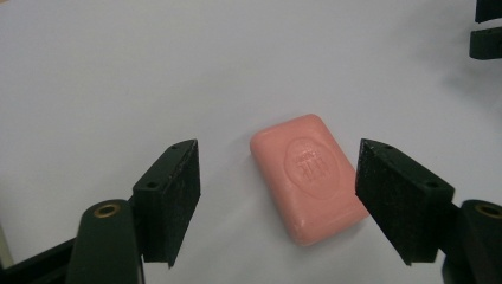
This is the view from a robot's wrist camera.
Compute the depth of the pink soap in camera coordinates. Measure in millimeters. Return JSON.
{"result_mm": 156}
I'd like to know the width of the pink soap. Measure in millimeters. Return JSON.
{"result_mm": 53}
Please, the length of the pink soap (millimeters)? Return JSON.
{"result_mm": 76}
